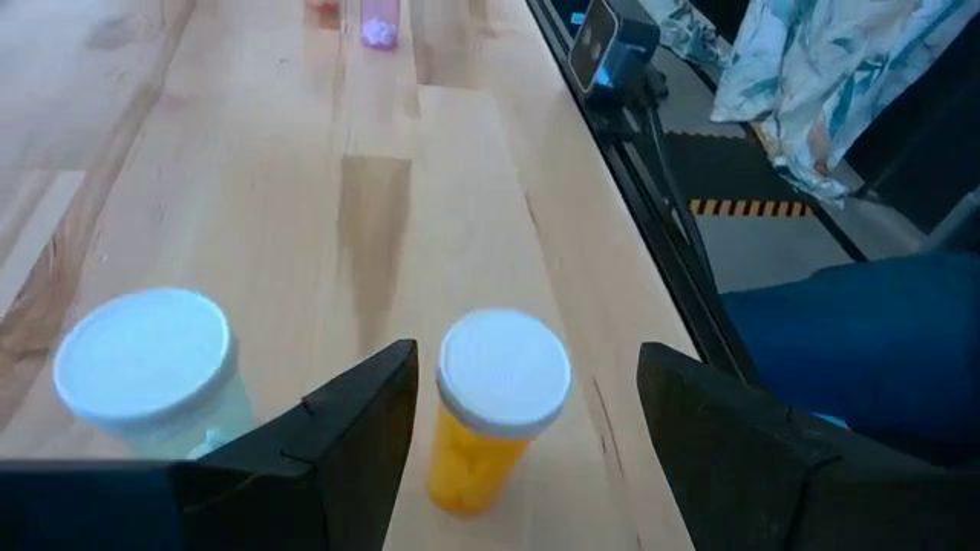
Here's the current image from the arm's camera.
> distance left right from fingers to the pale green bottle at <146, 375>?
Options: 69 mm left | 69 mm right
69 mm left
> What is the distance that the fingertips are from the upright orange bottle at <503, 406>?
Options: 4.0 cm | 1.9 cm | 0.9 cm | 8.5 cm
1.9 cm
